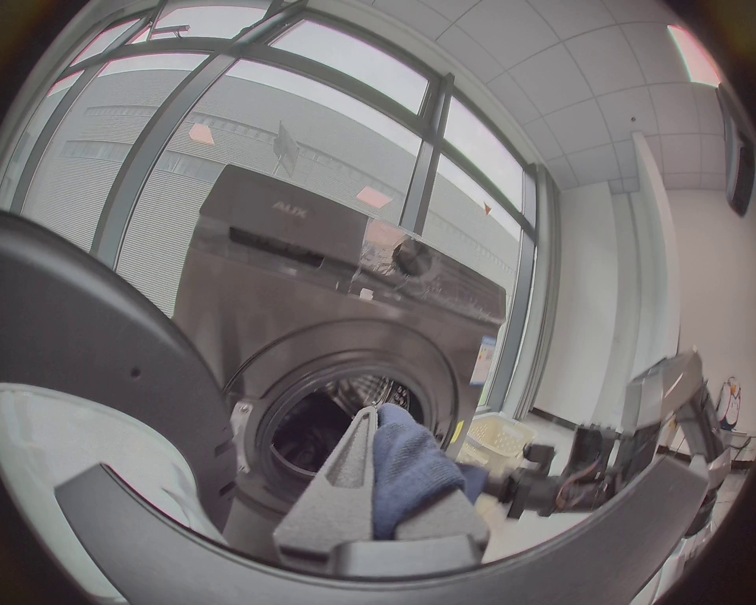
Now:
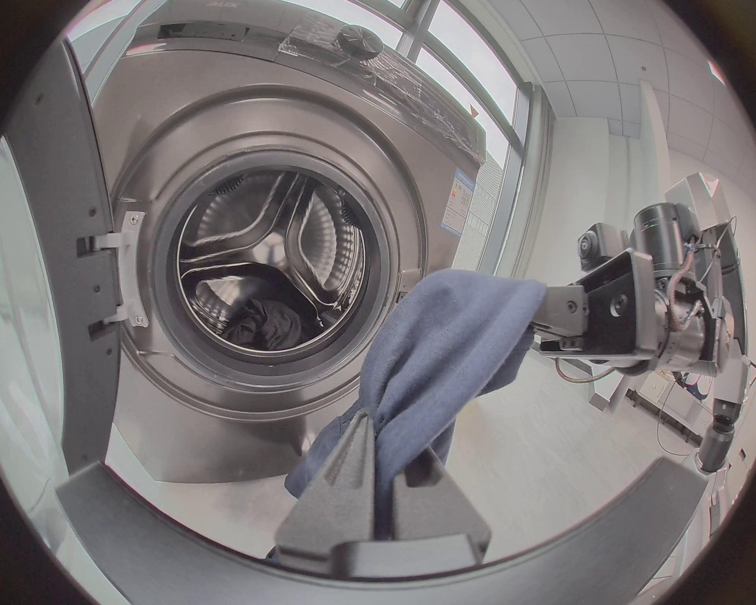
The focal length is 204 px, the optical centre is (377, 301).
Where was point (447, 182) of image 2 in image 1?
[475, 350]
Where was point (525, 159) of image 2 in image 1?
[537, 243]
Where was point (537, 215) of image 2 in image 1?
[555, 294]
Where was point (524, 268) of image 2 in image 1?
[547, 348]
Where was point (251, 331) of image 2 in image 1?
[311, 453]
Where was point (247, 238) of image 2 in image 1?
hidden
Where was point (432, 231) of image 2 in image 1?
[462, 389]
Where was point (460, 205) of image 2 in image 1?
[484, 361]
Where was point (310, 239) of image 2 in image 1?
hidden
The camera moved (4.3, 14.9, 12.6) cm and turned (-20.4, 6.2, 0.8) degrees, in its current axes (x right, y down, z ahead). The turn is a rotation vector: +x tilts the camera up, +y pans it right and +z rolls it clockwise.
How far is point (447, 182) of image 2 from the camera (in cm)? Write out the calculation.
Same point in image 1: (475, 350)
Lens distortion: too large to triangulate
Depth ≈ 29.9 cm
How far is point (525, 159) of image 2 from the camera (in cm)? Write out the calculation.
Same point in image 1: (537, 243)
Lens distortion: too large to triangulate
Depth ≈ 151.0 cm
